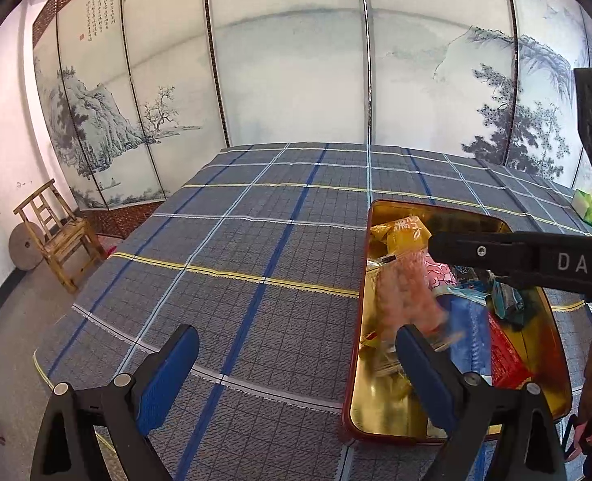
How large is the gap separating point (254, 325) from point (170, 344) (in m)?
0.132

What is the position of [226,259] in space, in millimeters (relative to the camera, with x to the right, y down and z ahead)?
(-81, 22, 285)

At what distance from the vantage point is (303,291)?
239mm

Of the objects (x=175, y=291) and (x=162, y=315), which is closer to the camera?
(x=162, y=315)

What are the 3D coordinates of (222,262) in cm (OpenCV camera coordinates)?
(-8.5, 2.5, 28.3)

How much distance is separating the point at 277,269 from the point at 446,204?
0.288 m

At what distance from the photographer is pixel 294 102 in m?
0.718

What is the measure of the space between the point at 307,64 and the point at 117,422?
836 mm

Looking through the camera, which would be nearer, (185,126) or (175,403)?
(175,403)

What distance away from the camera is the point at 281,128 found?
785 millimetres

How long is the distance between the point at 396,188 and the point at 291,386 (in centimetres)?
35.1

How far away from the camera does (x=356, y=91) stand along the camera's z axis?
653 millimetres

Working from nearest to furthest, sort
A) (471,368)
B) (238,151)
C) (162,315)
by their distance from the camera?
1. (471,368)
2. (162,315)
3. (238,151)

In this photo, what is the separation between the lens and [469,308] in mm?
146

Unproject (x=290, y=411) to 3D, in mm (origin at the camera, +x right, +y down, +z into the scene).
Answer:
(-4, 120, 147)

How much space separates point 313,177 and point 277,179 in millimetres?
65

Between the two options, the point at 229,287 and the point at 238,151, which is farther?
the point at 238,151

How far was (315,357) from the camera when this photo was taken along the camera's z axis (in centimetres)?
18.2

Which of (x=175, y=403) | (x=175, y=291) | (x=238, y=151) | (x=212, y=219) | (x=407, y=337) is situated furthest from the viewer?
(x=238, y=151)

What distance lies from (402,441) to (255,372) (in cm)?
12.2

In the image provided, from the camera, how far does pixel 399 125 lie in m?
0.684

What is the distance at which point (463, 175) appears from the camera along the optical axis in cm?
44.5

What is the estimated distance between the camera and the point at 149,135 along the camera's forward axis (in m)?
0.950
